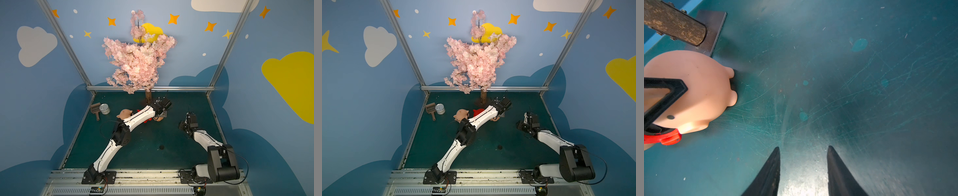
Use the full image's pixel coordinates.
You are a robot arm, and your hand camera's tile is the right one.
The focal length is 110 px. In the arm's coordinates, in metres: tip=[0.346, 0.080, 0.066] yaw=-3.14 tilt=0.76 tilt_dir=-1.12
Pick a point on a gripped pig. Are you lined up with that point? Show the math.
Gripped pig: at (695, 84)
Spot straight below the gripper: (817, 142)
Offset right in the picture ≈ -0.147 m
Offset up in the picture ≈ 0.068 m
Picture right, in the arm's axes = (cos(yaw), sin(yaw)) = (cos(-3.14), sin(-3.14)) = (-1.000, -0.002)
Picture up, in the arm's axes = (-sin(yaw), cos(yaw)) = (0.002, -1.000)
Move = offset right * picture right + offset up * picture up = -0.147 * (-1.000, -0.002) + 0.068 * (0.002, -1.000) = (0.147, -0.068) m
Goal = tip + move = (0.346, 0.080) + (0.147, -0.068) = (0.493, 0.012) m
Length of the move = sqrt(0.147^2 + (-0.068)^2) = 0.162 m
Lined up (within 0.02 m)? 0.162 >= 0.02, so no
